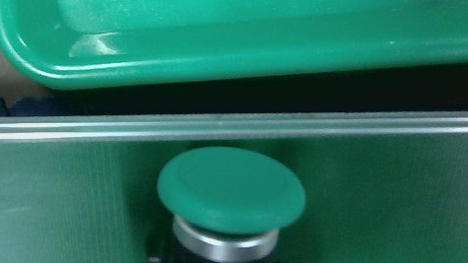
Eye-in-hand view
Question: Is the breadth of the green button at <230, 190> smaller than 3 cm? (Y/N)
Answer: N

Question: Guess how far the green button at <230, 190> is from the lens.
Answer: ~12 cm

